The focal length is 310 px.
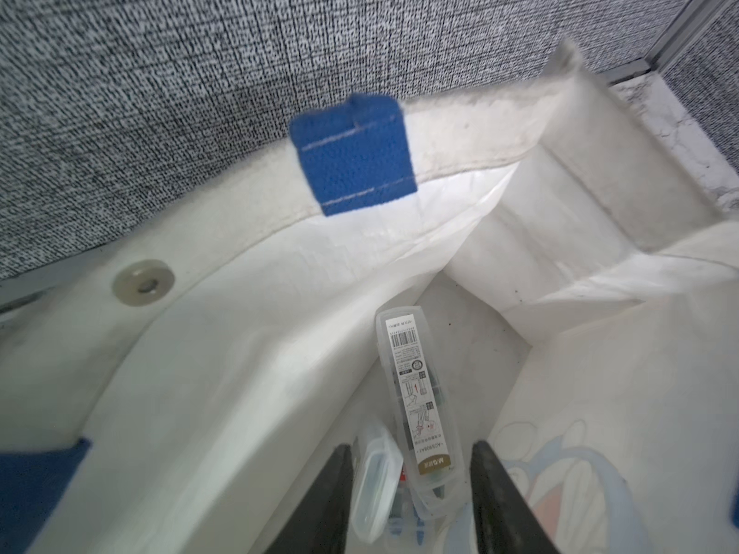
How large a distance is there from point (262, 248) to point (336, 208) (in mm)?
30

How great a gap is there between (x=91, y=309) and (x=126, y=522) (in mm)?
79

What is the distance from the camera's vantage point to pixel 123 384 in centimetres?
10.3

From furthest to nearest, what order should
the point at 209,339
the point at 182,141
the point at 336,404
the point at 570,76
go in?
the point at 182,141 → the point at 336,404 → the point at 209,339 → the point at 570,76

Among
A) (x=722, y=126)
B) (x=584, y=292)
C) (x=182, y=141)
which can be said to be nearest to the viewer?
(x=584, y=292)

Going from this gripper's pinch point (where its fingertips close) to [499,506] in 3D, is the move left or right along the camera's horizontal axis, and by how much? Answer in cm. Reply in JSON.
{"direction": "right", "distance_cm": 1.7}

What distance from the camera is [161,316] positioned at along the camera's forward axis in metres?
0.107

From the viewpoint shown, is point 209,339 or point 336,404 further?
point 336,404

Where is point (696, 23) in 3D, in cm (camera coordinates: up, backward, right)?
(35.8, -41.2, 48.9)

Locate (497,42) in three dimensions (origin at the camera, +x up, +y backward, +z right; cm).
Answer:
(24.2, -33.1, 14.2)

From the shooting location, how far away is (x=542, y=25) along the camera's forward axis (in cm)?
33.6

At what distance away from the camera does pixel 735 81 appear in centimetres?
40.7

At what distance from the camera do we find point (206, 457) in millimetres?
157

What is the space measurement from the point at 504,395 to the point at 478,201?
21.3 centimetres

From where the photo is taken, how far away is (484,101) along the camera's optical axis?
102mm

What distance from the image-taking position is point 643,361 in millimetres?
148

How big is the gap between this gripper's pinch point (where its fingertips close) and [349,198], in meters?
0.085

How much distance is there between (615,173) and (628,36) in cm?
50.8

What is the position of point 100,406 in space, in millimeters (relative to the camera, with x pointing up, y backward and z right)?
(-35, -98, -76)

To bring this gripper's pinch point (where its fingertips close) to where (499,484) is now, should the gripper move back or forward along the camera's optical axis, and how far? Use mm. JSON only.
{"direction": "back", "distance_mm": 23}

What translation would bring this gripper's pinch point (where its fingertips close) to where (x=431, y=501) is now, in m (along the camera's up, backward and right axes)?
(-0.095, -0.117, 0.032)

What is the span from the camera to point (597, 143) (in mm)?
104

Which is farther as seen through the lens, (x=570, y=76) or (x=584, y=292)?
(x=584, y=292)

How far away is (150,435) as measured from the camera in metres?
0.119

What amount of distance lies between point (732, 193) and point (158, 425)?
661 millimetres

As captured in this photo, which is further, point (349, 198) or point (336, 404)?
point (336, 404)

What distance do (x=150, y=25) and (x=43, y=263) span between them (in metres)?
0.241
